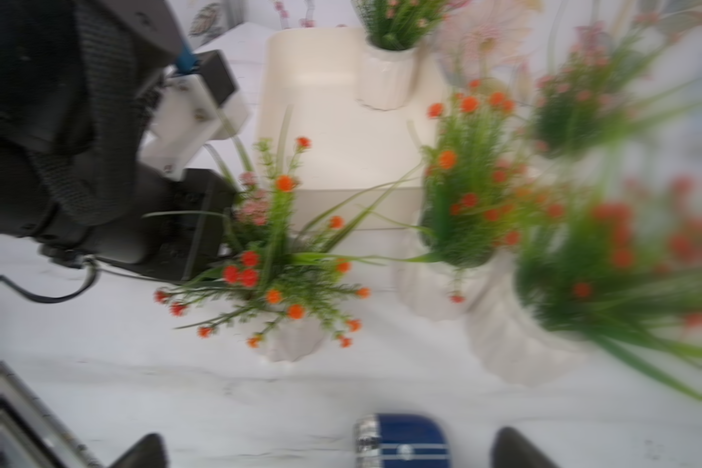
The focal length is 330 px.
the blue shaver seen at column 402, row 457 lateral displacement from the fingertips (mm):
58 right
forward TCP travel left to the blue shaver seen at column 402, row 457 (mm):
100
